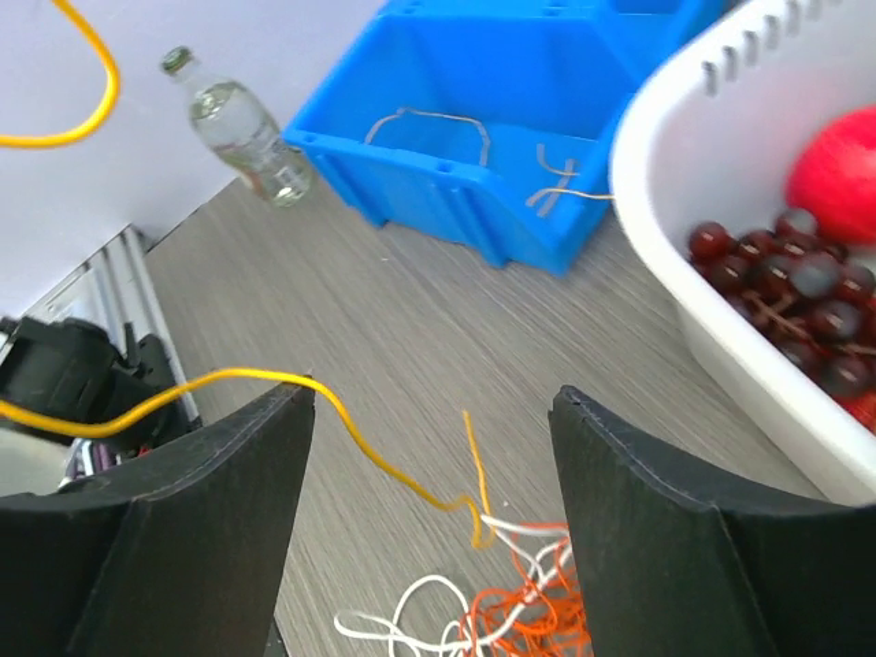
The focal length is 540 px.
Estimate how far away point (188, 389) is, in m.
0.484
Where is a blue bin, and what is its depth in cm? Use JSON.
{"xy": [545, 74], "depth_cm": 40.8}
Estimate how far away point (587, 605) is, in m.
0.111
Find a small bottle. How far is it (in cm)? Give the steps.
Location: (229, 119)
Edges: (210, 149), (258, 101)
Size in the image = sqrt((258 - 210)^2 + (149 - 101)^2) = 68 px
Real size: about 6.2 cm
Depth = focal length * real size / size in the image = 540 * 6.2 / 68 = 49.2 cm
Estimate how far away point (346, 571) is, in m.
0.355
